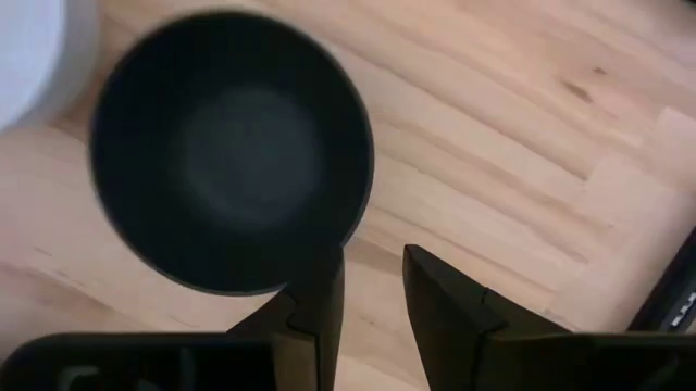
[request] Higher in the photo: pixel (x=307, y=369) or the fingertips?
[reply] the fingertips
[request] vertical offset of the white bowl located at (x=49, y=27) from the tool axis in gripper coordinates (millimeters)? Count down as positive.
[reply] -75
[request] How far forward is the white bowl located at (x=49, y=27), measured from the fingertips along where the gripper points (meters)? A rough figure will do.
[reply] 0.10
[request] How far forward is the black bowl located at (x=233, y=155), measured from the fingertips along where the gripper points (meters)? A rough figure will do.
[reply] 0.14
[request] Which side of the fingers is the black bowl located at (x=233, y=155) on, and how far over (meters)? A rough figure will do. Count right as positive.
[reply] -0.09
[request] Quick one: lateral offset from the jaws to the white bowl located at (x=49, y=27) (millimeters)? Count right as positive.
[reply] -160
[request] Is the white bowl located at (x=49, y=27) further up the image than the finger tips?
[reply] yes
